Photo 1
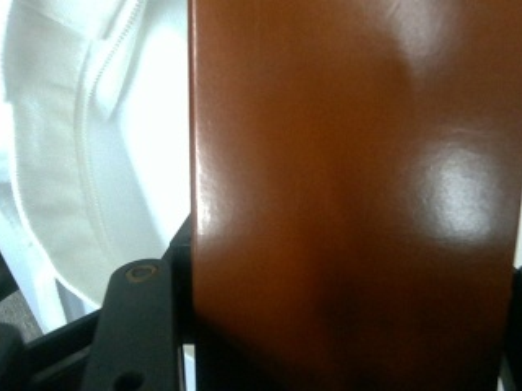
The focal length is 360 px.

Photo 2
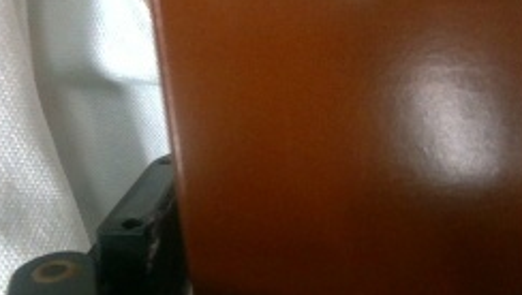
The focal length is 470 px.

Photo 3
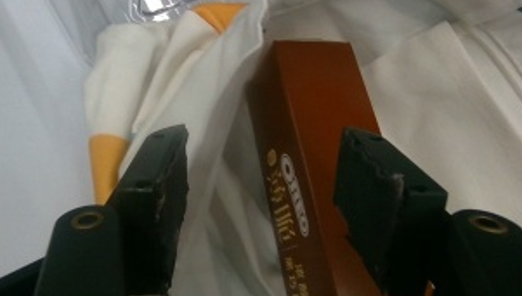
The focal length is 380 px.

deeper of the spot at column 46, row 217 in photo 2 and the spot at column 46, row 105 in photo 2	The spot at column 46, row 105 in photo 2.
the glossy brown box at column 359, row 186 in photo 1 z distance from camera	6.6 centimetres.
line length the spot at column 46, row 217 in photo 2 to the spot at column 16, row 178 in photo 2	1.0 centimetres.
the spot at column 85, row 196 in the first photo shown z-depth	15.2 centimetres.
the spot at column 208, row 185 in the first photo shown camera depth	6.9 centimetres.
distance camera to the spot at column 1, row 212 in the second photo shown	9.7 centimetres.
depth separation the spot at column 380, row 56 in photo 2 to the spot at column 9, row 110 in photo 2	3.6 centimetres.
